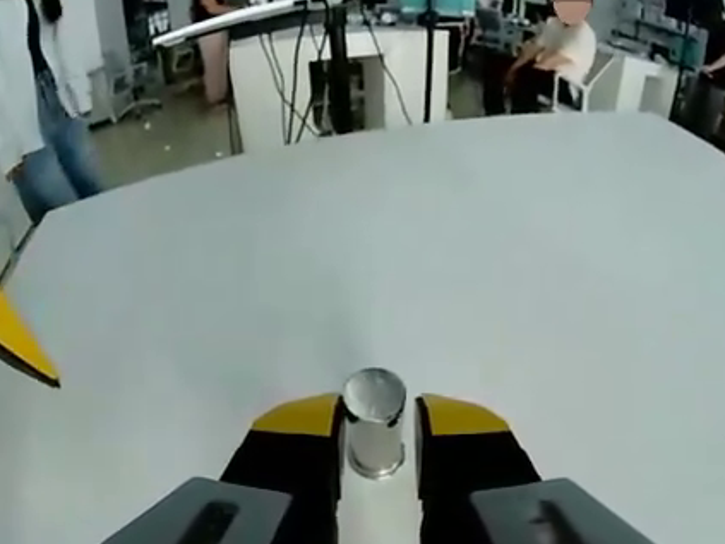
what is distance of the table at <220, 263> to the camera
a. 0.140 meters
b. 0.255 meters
b
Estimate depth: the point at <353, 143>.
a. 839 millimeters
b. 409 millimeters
b
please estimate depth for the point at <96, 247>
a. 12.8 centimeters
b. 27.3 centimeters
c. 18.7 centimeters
b
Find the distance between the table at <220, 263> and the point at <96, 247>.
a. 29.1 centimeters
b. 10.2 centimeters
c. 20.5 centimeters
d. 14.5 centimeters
d
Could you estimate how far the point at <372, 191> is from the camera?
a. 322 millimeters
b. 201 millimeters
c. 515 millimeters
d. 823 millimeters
a
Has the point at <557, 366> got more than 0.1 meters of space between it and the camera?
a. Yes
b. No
a
